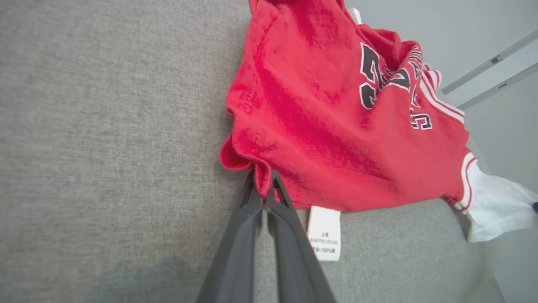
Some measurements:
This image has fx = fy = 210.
Operator: Say the depth of the surface at x=227, y=12.
Robot: 164 mm
Operator: What's the range from the camera to the surface at x=204, y=156?
Robot: 108 mm
Operator: closer one? the surface at x=347, y=228 / the surface at x=411, y=175
Robot: The surface at x=347, y=228
Operator: Please tell me the depth of the surface at x=88, y=173 as seen from the camera.
Robot: 82 mm
Operator: the surface at x=233, y=22 or the surface at x=183, y=69 nearer to camera
Robot: The surface at x=183, y=69
